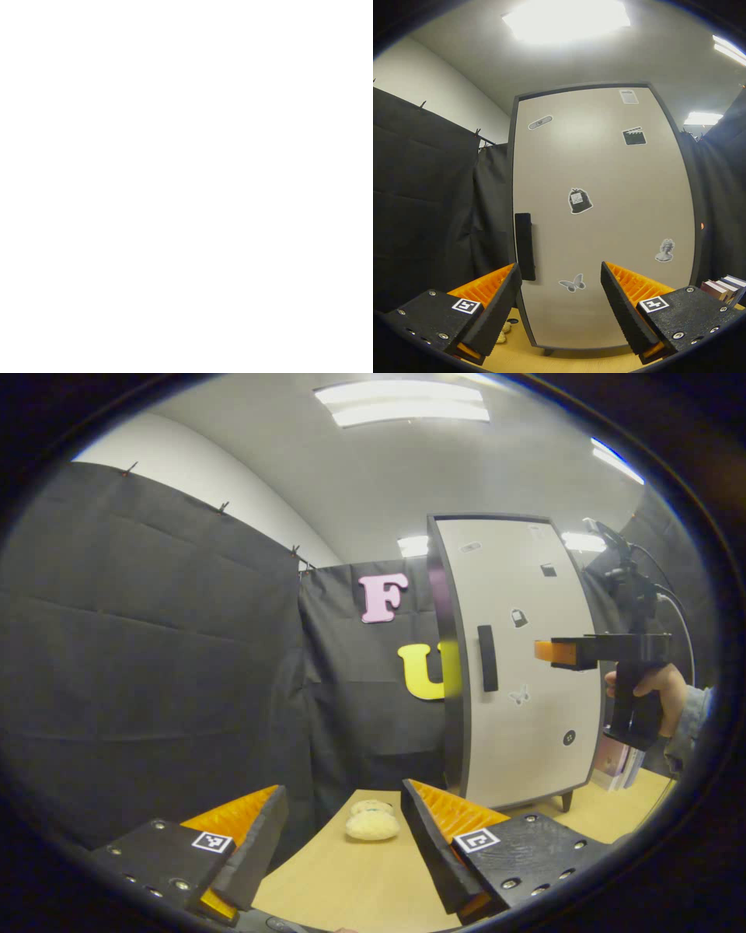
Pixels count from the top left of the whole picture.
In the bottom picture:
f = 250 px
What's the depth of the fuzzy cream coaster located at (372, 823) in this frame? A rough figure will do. 448 mm from the camera.
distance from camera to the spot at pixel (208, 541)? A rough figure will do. 672 mm from the camera.
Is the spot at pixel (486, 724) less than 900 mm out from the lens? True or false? True.
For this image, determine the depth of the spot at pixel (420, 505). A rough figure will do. Its depth is about 2015 mm.
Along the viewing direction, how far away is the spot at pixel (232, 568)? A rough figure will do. Depth: 777 mm.
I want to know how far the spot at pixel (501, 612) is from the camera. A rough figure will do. Approximately 445 mm.
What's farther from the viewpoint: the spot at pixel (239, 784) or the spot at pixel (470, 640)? I think the spot at pixel (239, 784).
